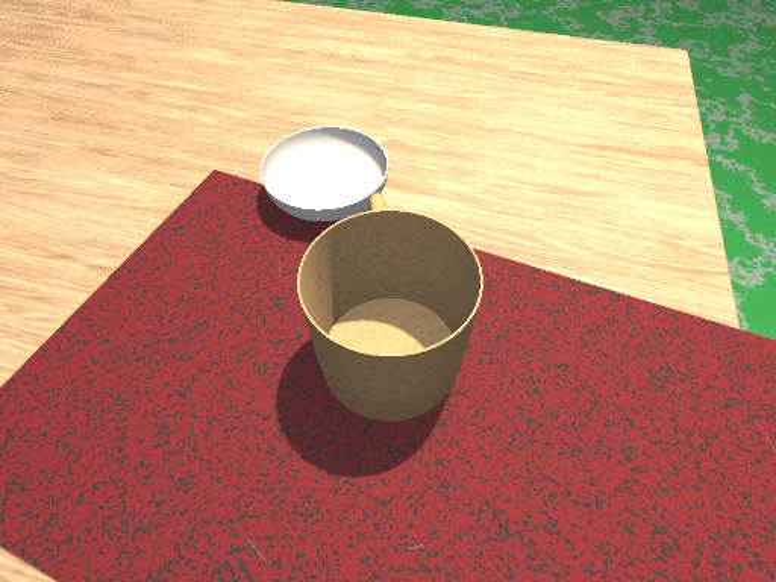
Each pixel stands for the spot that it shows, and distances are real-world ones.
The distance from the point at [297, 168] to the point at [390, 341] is 189mm.
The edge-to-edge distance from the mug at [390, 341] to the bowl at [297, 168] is 30mm.
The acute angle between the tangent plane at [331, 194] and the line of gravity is 90 deg.
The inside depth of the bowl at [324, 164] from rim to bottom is 29mm.
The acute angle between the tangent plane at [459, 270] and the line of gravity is 1 deg.
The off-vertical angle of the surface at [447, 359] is 1 deg.
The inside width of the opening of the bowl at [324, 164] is 100mm.
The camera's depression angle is 54 deg.
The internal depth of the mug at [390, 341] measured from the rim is 83mm.
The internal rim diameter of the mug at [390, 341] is 92mm.
